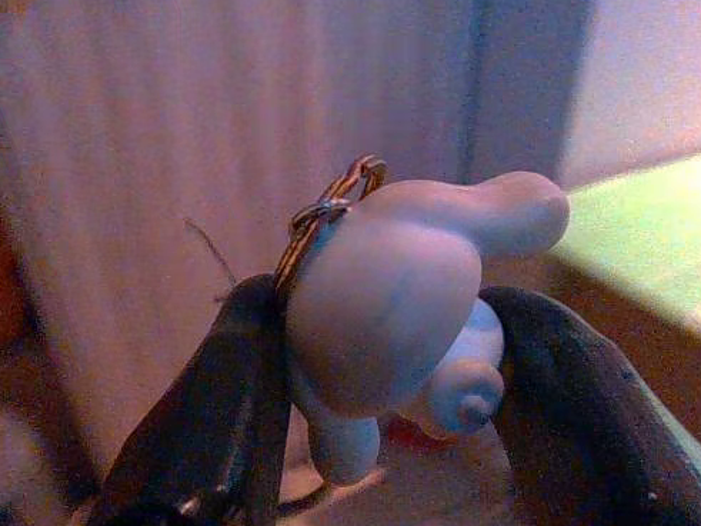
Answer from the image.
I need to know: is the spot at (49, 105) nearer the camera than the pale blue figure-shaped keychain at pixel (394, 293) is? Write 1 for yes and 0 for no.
0
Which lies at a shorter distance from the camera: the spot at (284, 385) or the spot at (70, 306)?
The spot at (284, 385).
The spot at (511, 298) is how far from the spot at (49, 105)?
52.6 centimetres.
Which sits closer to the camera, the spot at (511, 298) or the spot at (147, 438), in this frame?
The spot at (147, 438).
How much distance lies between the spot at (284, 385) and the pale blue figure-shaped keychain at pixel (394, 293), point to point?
2.3 centimetres.
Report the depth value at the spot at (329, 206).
7.9 centimetres.
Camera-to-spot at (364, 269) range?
7.6 centimetres.
